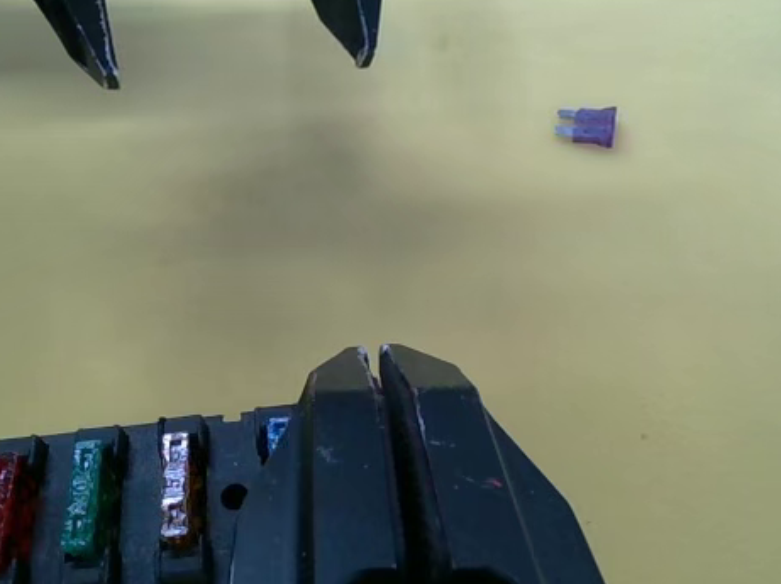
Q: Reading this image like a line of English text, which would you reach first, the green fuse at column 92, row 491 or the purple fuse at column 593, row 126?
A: the green fuse
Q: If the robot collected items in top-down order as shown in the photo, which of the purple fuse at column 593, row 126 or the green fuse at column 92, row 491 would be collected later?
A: the green fuse
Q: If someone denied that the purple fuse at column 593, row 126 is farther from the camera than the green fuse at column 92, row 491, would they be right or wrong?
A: wrong
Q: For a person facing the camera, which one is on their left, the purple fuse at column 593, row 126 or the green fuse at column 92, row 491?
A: the purple fuse
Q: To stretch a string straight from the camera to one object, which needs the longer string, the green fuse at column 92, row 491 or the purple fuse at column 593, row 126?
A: the purple fuse
